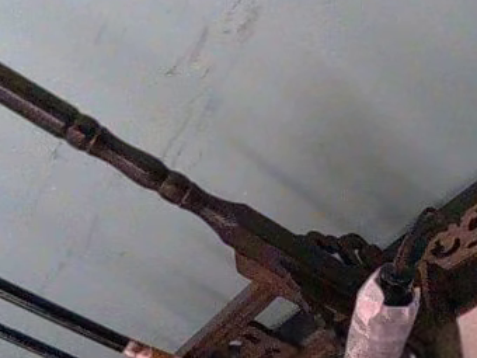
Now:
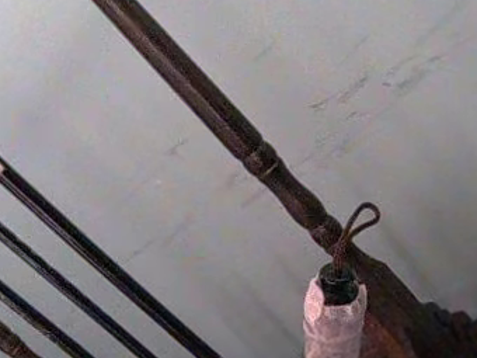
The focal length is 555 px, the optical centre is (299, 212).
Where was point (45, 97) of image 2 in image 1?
out of view
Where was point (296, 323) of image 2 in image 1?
[235, 292]
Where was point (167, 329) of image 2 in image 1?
[67, 326]
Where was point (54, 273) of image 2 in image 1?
out of view
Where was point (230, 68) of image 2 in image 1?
[76, 55]
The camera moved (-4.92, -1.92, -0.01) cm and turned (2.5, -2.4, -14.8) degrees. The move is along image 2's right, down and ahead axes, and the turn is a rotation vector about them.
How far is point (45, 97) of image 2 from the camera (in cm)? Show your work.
Match in image 1: out of view, so can't triangulate
Depth by eye ≈ 38.6 cm
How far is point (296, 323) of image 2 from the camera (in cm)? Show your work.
Match in image 1: (235, 292)
Lens distortion: small
With the camera's turn undone = (235, 292) rotated by (-2.5, 2.4, 14.8) degrees = (236, 300)
Shift in x = 236 - 296 = -60 px
Pixels from centre = 236 - 299 = -63 px
Depth = (focal length · move right - pixels from centre · move ahead) / shift = (555 · (-4.92) - (-63) · (-0.01)) / (-60) = (-2730.6 - 0.63) / (-60) = -2731.23 / (-60) = 45.5 cm
